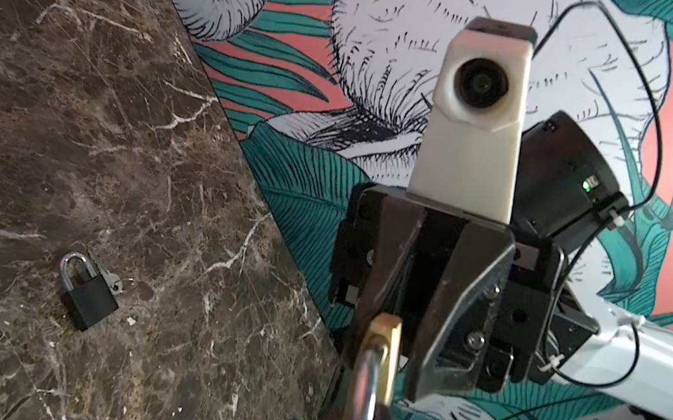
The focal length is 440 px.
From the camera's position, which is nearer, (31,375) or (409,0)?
(31,375)

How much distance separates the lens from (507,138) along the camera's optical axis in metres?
0.18

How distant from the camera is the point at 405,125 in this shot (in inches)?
26.58

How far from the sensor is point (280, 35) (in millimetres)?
687

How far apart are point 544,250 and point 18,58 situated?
0.40m

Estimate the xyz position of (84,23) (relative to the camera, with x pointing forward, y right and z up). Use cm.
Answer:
(43.9, -25.2, 17.6)

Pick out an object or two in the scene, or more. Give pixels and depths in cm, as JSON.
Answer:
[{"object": "black padlock", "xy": [89, 295], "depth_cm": 32.2}]

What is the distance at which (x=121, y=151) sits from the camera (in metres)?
0.42

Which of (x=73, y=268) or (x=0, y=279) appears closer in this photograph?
(x=0, y=279)

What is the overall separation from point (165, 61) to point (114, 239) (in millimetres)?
264

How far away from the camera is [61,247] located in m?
0.33

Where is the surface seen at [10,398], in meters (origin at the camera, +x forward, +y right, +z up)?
(0.265, -0.186, -0.100)

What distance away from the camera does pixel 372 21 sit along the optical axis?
652 mm

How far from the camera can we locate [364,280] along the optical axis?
213mm

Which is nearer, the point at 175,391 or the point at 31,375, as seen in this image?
the point at 31,375

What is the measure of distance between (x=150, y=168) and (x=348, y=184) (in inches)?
13.32

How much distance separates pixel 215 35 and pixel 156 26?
160 millimetres

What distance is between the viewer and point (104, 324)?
33.9 cm
